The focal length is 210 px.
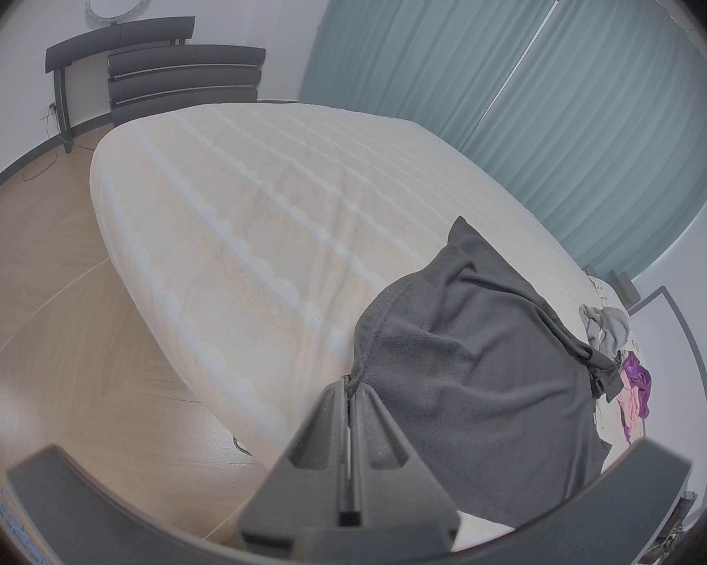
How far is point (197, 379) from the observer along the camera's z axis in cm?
12.5

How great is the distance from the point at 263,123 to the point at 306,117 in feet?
0.479

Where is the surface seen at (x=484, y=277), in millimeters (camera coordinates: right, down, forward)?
(175, -7, 258)

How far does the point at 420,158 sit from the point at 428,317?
0.553 metres

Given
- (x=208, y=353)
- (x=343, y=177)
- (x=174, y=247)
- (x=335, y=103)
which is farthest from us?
(x=335, y=103)

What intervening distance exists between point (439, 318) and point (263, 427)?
168mm

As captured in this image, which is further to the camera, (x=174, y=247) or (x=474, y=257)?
(x=474, y=257)

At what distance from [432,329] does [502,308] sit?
0.476 ft

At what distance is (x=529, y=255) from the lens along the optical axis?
47.4 centimetres

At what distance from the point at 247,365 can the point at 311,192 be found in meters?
0.212

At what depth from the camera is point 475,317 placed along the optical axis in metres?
0.219

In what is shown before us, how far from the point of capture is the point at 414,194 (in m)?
0.366

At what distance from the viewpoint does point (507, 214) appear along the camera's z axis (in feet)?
2.019

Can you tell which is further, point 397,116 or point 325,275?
point 397,116

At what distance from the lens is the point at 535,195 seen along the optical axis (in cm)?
113.0

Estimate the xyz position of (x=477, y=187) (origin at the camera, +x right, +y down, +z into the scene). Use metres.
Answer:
(0.434, -0.331, 0.644)

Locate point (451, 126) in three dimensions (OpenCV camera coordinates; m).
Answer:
(0.694, -1.093, 1.210)

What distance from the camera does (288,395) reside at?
128 mm

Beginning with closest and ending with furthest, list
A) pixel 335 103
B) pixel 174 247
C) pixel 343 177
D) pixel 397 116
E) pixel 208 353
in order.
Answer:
pixel 208 353
pixel 174 247
pixel 343 177
pixel 397 116
pixel 335 103

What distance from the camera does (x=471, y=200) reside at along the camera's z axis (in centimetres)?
50.5

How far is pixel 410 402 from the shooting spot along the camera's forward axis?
13.2 cm

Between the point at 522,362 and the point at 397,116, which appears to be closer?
the point at 522,362

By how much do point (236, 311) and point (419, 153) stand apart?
0.688 m
